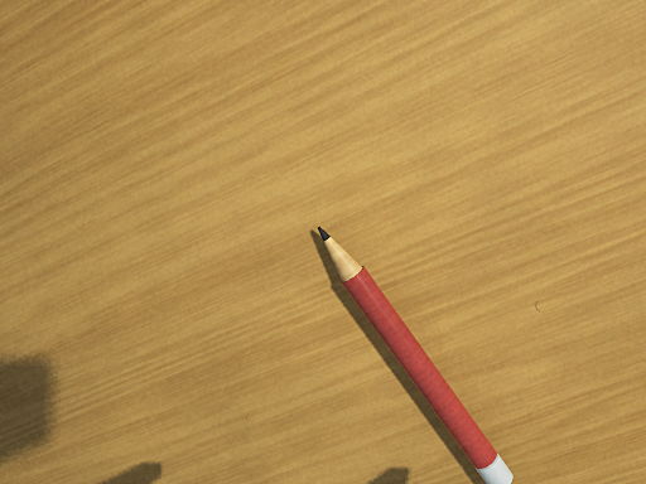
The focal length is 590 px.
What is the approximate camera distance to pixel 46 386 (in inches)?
9.91

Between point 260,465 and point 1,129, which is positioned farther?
point 260,465

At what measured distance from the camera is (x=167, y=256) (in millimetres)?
229

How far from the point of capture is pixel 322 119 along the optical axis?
0.209m

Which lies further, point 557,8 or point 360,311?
point 360,311

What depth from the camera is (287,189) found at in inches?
8.53

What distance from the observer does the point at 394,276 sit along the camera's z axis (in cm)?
22.0

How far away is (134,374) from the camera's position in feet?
0.802

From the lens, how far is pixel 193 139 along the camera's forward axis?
21.7cm

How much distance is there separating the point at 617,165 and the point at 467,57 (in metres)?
0.063

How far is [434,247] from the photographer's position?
215 mm

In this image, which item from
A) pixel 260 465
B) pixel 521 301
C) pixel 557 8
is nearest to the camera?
pixel 557 8

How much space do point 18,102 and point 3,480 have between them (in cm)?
17.0

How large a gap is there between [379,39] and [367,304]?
9.2 cm

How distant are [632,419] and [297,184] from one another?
6.05 inches

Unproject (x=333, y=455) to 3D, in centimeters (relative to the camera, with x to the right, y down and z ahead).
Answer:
(0.4, 8.8, 24.2)

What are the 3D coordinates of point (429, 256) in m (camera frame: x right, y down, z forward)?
(0.039, 0.005, 0.216)
